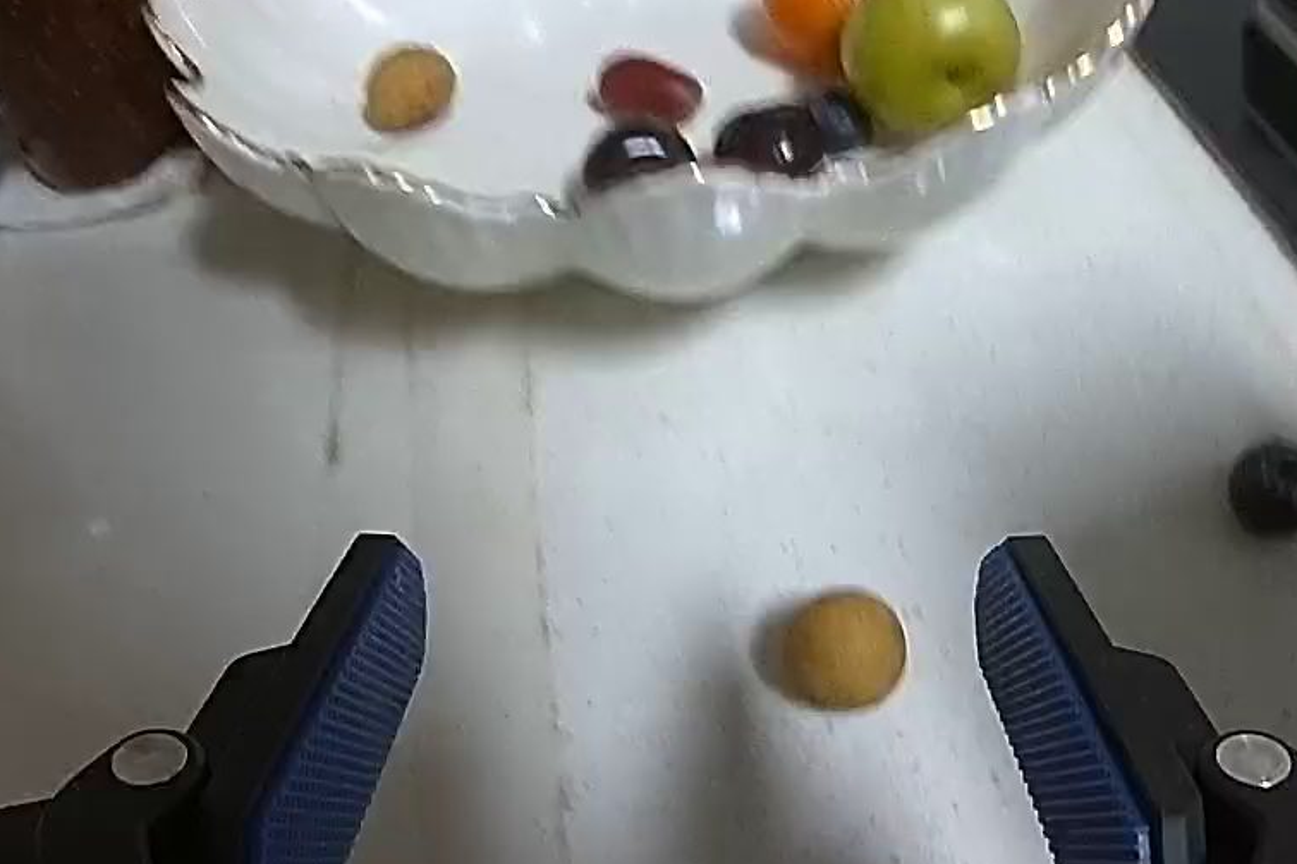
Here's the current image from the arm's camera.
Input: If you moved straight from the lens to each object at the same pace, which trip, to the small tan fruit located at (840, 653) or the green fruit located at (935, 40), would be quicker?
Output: the small tan fruit
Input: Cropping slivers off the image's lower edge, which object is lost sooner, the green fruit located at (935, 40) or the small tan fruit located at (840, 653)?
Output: the small tan fruit
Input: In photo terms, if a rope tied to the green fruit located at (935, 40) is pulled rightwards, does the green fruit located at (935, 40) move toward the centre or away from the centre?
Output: away from the centre
